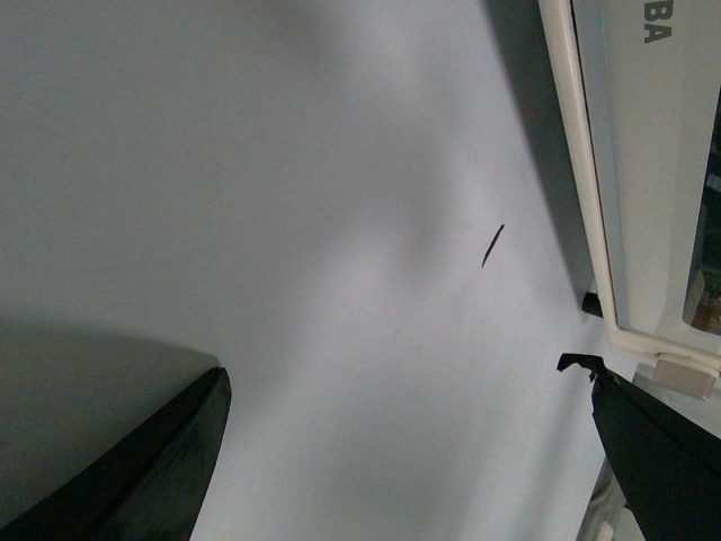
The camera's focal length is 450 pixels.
Question: Can you tell if the point at (426, 257) is closer to the camera than the point at (161, 114)?
Options: No | Yes
Answer: No

Question: For this image, determine the depth of the point at (691, 168).
Options: 3 inches | 6 inches
Answer: 6 inches

Question: From where this photo was taken, how far away is the point at (106, 404)?
Options: 12 inches | 23 inches | 6 inches | 3 inches
Answer: 3 inches

Question: How far does the point at (419, 293) lie from the point of view of this shot?
Options: 4 inches | 1 inch | 6 inches | 2 inches
Answer: 6 inches

Question: I need to know if the point at (419, 324) is closer than 8 inches to the camera.
Options: Yes | No
Answer: Yes

Question: What distance is the point at (393, 56) from the camera at? I need it in inches.
Answer: 5 inches

